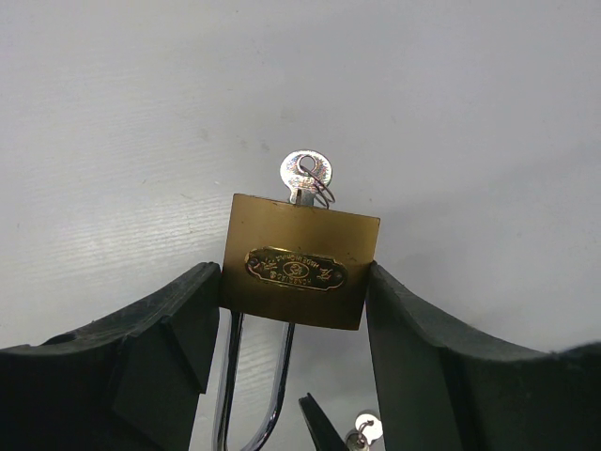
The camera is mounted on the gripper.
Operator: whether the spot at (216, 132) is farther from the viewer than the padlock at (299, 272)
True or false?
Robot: true
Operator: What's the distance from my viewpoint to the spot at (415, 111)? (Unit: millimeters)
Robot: 312 millimeters
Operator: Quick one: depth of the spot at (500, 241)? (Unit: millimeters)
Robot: 323 millimeters
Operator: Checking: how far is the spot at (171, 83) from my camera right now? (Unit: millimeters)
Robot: 273 millimeters
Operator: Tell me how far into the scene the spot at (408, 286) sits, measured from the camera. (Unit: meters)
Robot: 0.305 meters
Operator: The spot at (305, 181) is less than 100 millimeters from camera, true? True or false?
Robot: false
